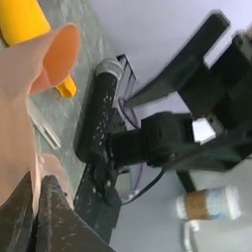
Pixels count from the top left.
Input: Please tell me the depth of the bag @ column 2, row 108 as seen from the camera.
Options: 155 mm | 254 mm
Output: 155 mm
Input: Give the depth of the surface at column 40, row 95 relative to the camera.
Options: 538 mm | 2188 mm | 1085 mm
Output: 538 mm
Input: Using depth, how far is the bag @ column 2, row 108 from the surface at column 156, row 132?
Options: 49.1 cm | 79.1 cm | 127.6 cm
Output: 49.1 cm
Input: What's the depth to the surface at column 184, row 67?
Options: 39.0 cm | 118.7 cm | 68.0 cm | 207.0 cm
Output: 39.0 cm
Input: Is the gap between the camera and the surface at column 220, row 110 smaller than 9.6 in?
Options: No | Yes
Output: No
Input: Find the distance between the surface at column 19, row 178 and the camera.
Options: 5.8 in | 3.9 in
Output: 5.8 in
